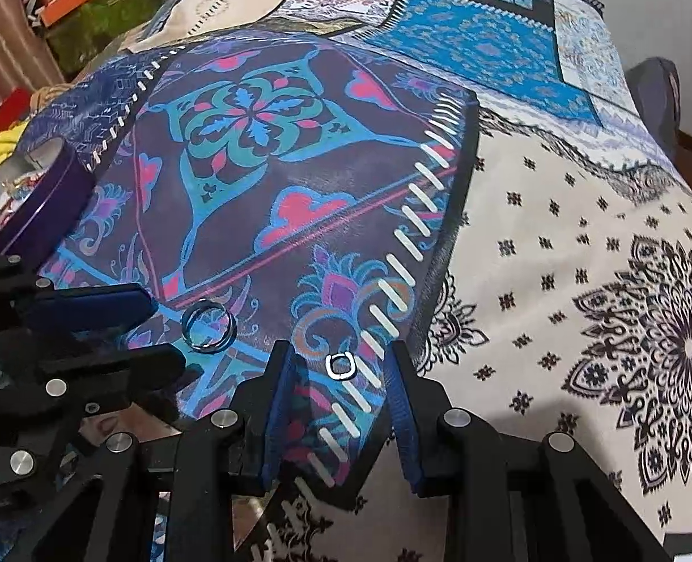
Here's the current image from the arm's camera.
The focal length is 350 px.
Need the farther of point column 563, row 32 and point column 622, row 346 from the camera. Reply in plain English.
Comparing point column 563, row 32 with point column 622, row 346, the object at greater depth is point column 563, row 32.
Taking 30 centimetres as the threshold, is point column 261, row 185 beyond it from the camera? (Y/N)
N
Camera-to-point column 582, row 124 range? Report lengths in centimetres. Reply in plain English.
In camera coordinates, point column 582, row 124 has a depth of 22.8 centimetres.
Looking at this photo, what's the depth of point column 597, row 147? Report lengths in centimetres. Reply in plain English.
The range from the camera to point column 597, row 147 is 19.1 centimetres.
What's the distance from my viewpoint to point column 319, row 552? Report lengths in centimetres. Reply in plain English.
Point column 319, row 552 has a depth from the camera of 8.2 centimetres.
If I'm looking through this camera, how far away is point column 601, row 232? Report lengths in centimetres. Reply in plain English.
Relative to the camera, point column 601, row 232 sits at a depth of 12.0 centimetres.
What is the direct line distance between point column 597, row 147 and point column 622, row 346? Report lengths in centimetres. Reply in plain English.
Measured in 3D, the distance from point column 597, row 147 to point column 622, row 346 is 18.5 centimetres.
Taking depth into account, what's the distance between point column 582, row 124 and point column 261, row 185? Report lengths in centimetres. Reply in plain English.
Measured in 3D, the distance from point column 582, row 124 to point column 261, row 185 is 27.1 centimetres.
